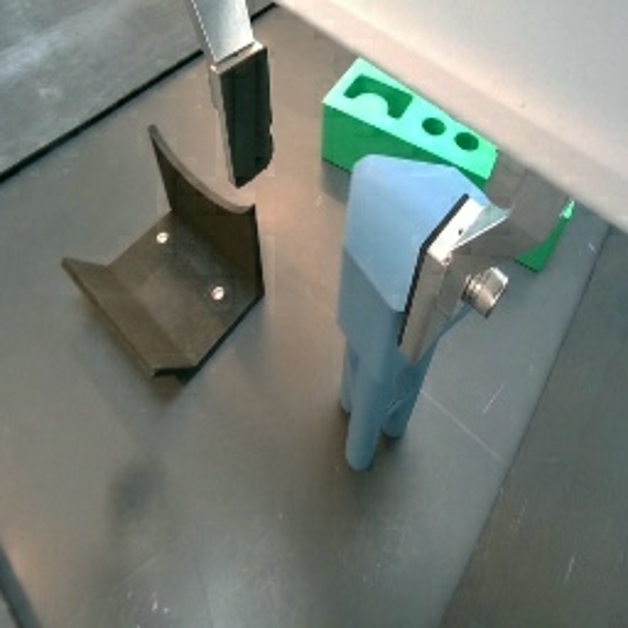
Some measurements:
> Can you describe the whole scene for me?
A gripper with metal fingers is working over a dark grey surface, with a blue pronged piece against one finger. A black holder with raised sides and two shiny screws sits on the left, and a green block with holes in its top stands behind the blue piece.
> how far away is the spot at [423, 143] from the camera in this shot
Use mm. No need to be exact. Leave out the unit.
339
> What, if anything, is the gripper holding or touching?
A blue pronged object
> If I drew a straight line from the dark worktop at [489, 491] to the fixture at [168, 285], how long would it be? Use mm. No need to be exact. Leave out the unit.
271
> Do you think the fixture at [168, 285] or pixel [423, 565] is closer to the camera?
pixel [423, 565]
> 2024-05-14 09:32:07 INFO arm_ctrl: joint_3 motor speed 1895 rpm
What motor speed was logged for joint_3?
The logged motor speed for joint_3 was 1895 rpm.
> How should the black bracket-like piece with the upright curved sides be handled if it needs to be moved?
First check whether its two screws fasten it to the surface, and don't pull on it if they do.
